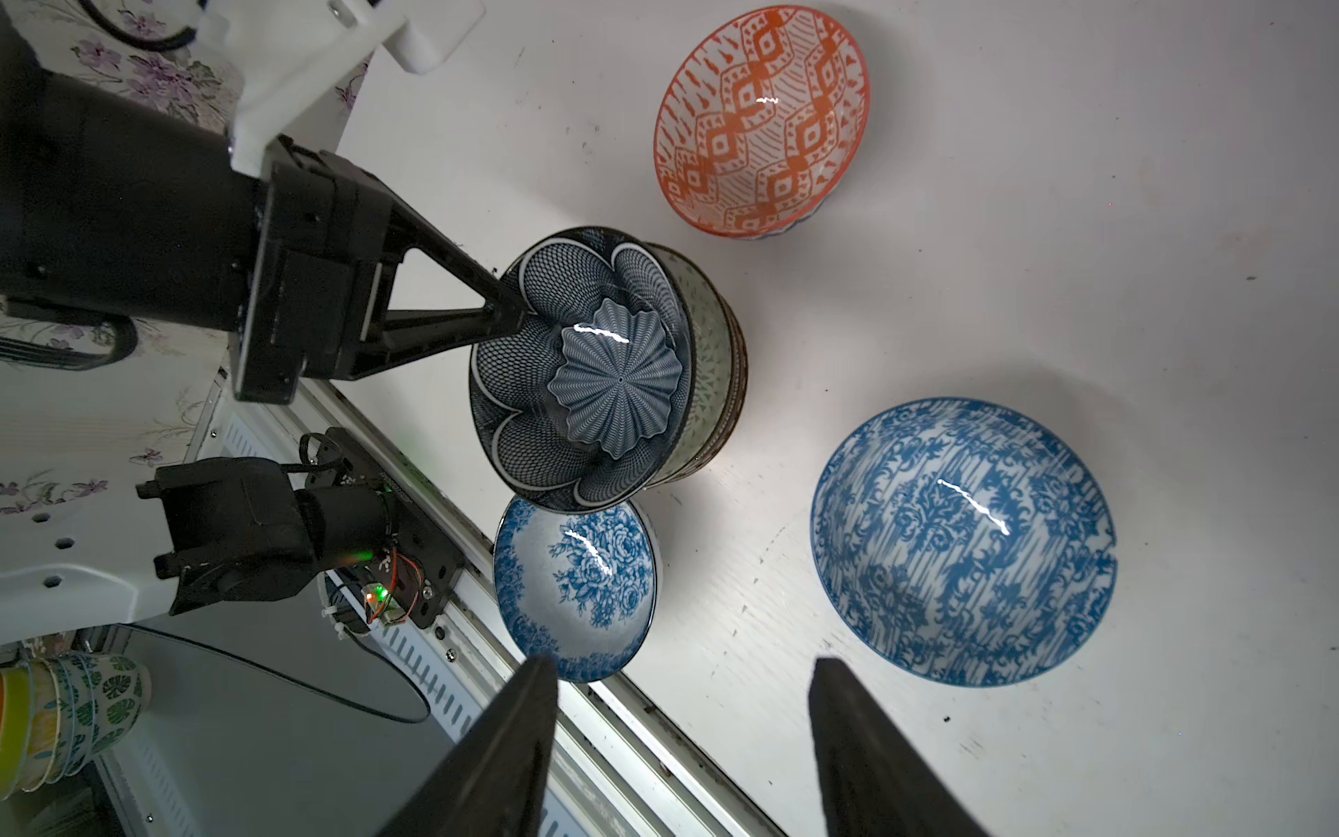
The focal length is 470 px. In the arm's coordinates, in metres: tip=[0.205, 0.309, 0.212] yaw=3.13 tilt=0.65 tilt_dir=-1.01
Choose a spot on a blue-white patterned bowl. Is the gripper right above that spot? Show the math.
Blue-white patterned bowl: pixel (959, 524)
Spot straight below the gripper: (802, 532)
Gap right in the image ~ 0.082 m
Gap up in the image ~ 0.010 m
Image right, in the arm's axes = (cos(yaw), sin(yaw)) = (cos(3.13), sin(3.13)) = (-1.000, 0.012)
Image up, in the arm's axes = (-sin(yaw), cos(yaw)) = (-0.012, -1.000)
Move = gap right * image right + gap up * image up = 0.082 * (-1.000, 0.012) + 0.010 * (-0.012, -1.000) = (-0.082, -0.009) m
Goal = tip + move = (0.205, 0.309) + (-0.082, -0.009) = (0.123, 0.300) m
Distance to move = sqrt((-0.082)**2 + (-0.009)**2) = 0.082 m
Lined up (within 0.02 m)? 0.082 >= 0.02, so no
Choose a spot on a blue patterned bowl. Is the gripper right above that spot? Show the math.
Blue patterned bowl: pixel (579, 388)
Spot straight below the gripper: (802, 532)
Gap right in the image ~ -0.101 m
Gap up in the image ~ 0.074 m
Image right, in the arm's axes = (cos(yaw), sin(yaw)) = (cos(3.13), sin(3.13)) = (-1.000, 0.012)
Image up, in the arm's axes = (-sin(yaw), cos(yaw)) = (-0.012, -1.000)
Move = gap right * image right + gap up * image up = -0.101 * (-1.000, 0.012) + 0.074 * (-0.012, -1.000) = (0.100, -0.075) m
Goal = tip + move = (0.205, 0.309) + (0.100, -0.075) = (0.305, 0.234) m
Distance to move = sqrt(0.100**2 + (-0.075)**2) = 0.125 m
Lined up (within 0.02 m)? 0.125 >= 0.02, so no
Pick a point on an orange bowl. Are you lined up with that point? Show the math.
Orange bowl: pixel (764, 109)
Spot straight below the gripper: (802, 532)
Gap right in the image ~ -0.018 m
Gap up in the image ~ 0.242 m
Image right, in the arm's axes = (cos(yaw), sin(yaw)) = (cos(3.13), sin(3.13)) = (-1.000, 0.012)
Image up, in the arm's axes = (-sin(yaw), cos(yaw)) = (-0.012, -1.000)
Move = gap right * image right + gap up * image up = -0.018 * (-1.000, 0.012) + 0.242 * (-0.012, -1.000) = (0.015, -0.242) m
Goal = tip + move = (0.205, 0.309) + (0.015, -0.242) = (0.220, 0.067) m
Distance to move = sqrt(0.015**2 + (-0.242)**2) = 0.242 m
Lined up (within 0.02 m)? 0.242 >= 0.02, so no
